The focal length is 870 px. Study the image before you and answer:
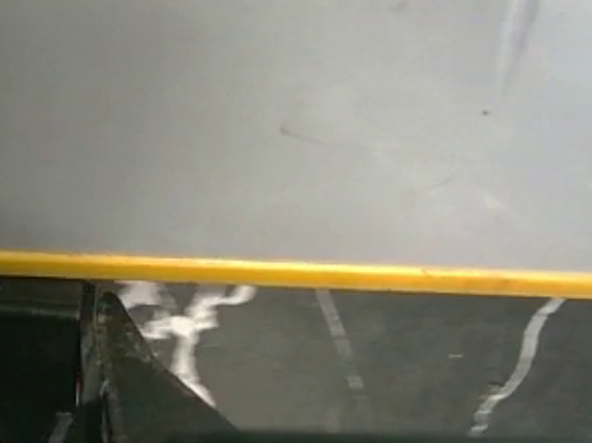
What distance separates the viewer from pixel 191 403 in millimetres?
97

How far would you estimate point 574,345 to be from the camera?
18.1 cm

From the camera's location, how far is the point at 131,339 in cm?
12.0

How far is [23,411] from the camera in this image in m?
0.151

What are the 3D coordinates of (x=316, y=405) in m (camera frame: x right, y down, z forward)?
(0.003, 0.034, 0.168)

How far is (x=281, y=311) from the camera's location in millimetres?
163

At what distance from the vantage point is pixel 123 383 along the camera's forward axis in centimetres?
10.0

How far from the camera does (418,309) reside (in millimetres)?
171

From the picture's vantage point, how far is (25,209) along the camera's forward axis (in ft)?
0.323

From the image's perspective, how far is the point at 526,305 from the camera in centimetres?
17.7
